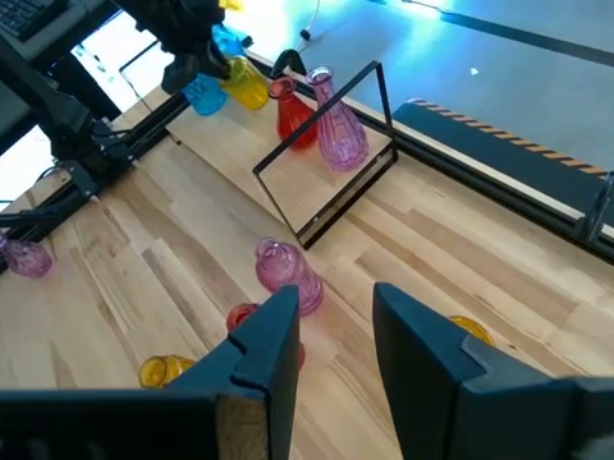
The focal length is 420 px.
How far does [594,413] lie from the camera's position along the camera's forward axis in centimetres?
3.7

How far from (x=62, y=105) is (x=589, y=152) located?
163.8 cm

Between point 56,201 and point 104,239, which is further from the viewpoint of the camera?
point 56,201

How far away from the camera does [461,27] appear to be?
2.069 m

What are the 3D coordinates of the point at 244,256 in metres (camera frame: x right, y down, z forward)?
(-0.094, 0.040, 0.627)

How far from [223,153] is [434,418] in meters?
0.671

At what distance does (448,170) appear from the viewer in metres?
0.585

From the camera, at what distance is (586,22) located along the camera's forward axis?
1826mm

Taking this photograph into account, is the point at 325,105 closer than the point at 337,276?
Yes

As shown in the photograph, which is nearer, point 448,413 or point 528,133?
point 448,413

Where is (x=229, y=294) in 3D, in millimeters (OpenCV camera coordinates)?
(-112, 93, 599)

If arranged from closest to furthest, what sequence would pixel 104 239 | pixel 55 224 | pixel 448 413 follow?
pixel 448 413
pixel 104 239
pixel 55 224

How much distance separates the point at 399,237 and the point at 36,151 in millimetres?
913

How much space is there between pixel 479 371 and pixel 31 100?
2.605 ft

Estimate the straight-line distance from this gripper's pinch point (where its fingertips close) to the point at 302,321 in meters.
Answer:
0.445

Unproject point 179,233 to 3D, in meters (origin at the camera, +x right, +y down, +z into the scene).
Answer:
(-0.214, 0.005, 0.693)

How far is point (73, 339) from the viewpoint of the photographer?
64.1 cm

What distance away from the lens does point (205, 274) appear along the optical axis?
632 millimetres

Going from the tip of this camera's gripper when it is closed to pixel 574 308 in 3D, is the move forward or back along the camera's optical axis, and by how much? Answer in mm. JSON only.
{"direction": "forward", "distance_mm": 343}

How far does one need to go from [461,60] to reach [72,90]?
1.652 metres

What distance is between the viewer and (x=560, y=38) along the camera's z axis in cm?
182.6

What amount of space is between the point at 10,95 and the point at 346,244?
98.5cm

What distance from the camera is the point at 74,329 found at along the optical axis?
651mm

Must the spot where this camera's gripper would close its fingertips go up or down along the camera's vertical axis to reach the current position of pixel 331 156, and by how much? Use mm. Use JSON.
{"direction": "up", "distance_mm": 122}

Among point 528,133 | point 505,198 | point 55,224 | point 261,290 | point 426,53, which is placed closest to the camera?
point 505,198

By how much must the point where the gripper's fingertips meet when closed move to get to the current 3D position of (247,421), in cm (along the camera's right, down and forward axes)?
(-1.5, 0.3, -6.3)

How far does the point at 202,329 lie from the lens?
1.903ft
